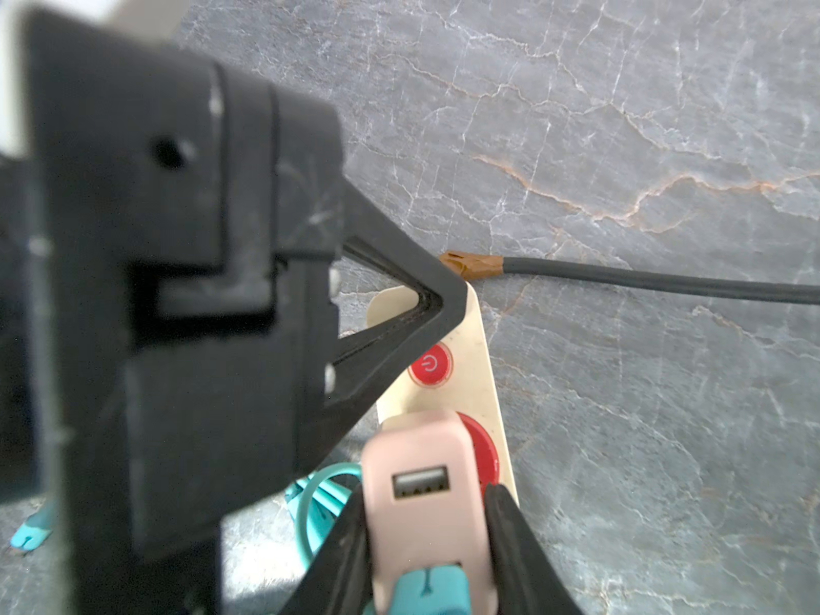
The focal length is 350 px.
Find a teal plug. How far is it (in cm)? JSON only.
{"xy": [428, 588], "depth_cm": 6.9}
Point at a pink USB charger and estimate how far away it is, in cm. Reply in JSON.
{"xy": [421, 510], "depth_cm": 7.8}
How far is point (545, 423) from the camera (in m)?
0.153
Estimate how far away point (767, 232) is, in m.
0.159
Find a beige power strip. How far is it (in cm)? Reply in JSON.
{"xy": [476, 331], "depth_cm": 13.4}
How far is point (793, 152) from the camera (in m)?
0.165
